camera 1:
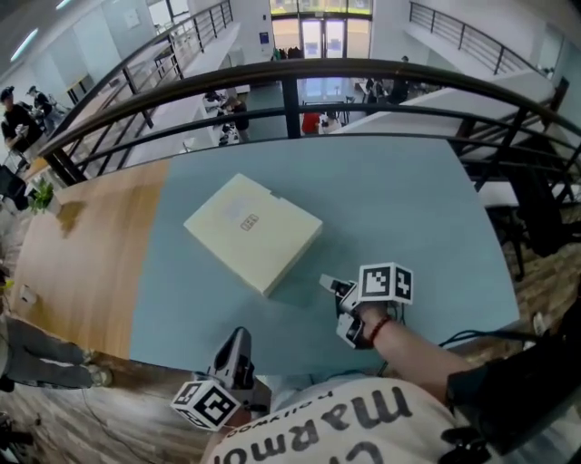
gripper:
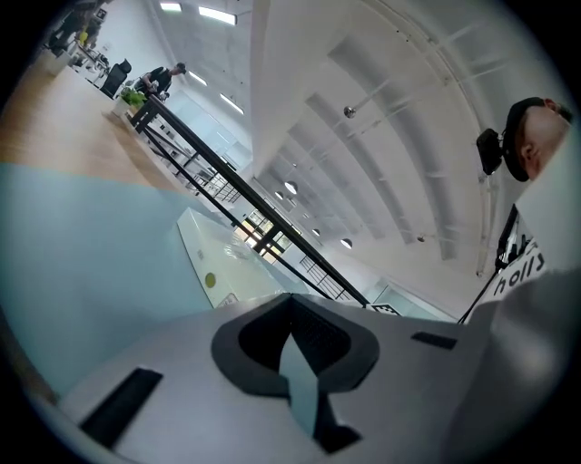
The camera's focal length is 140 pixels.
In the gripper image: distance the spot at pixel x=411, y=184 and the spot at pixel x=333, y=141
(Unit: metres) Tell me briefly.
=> Approximately 2.41 m.
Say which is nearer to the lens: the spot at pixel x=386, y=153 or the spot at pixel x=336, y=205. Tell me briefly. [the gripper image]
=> The spot at pixel x=386, y=153 sits closer.
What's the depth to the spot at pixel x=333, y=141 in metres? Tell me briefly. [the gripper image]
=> Around 3.50 m.
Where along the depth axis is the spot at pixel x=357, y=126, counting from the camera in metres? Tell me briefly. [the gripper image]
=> Roughly 2.58 m.
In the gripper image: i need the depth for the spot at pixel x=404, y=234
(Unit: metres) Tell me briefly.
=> 4.15 m or so.
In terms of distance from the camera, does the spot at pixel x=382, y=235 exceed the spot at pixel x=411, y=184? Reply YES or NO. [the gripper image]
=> YES
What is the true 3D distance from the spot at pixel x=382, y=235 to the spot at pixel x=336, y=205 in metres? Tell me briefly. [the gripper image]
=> ~2.29 m
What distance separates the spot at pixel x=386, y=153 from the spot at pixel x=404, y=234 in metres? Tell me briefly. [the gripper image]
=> The distance is about 3.07 m.
